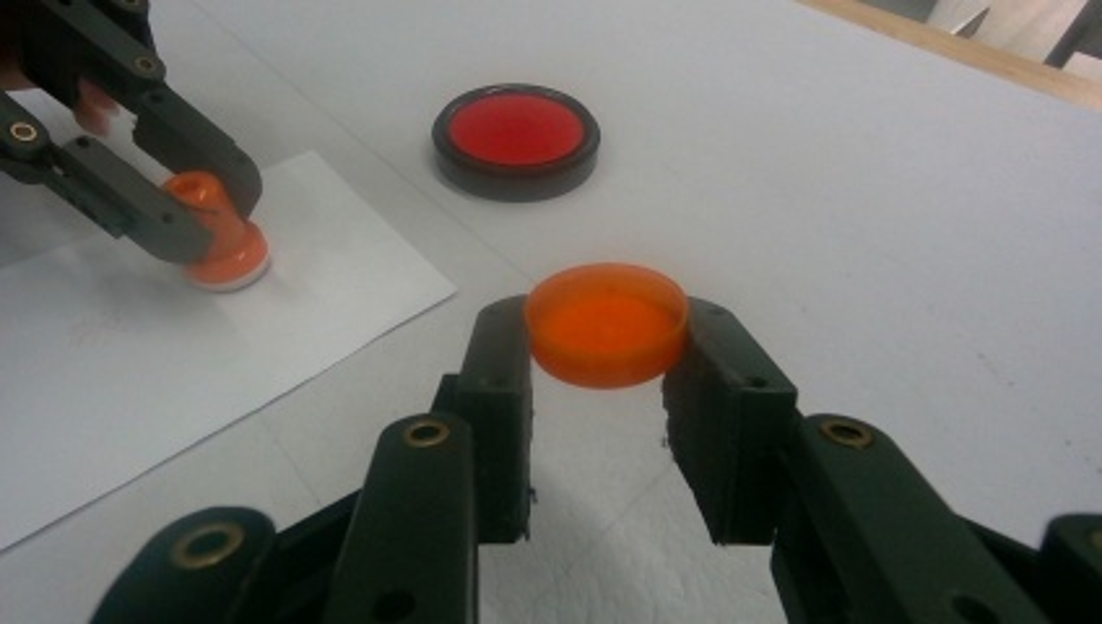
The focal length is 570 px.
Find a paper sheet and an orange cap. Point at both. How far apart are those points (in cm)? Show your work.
Paper sheet: at (144, 357), depth: about 16.6 cm
Orange cap: at (235, 263), depth: about 17.8 cm
Difference across the image: about 3.5 cm
Depth difference = 17.8 - 16.6 = 1.2 cm
Total distance = sqrt(difference across the image^2 + depth difference^2) = sqrt(3.5^2 + 1.2^2) = 3.7 cm
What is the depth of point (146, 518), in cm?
13.6
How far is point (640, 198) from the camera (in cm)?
22.4
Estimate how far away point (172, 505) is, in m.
0.14
